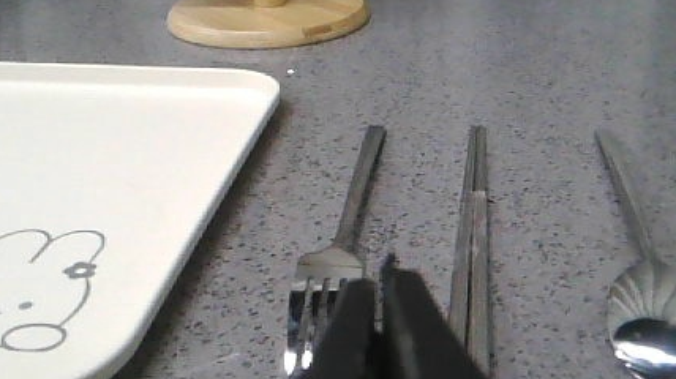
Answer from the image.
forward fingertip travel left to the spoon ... 4.5 inches.
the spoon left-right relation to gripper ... Right.
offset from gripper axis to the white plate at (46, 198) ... 5.7 inches to the left, 3.1 inches down.
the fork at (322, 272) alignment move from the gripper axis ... 0.8 inches to the left, 2.7 inches down.
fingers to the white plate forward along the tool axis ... 8.2 inches.
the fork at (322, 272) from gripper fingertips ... 5.8 inches.
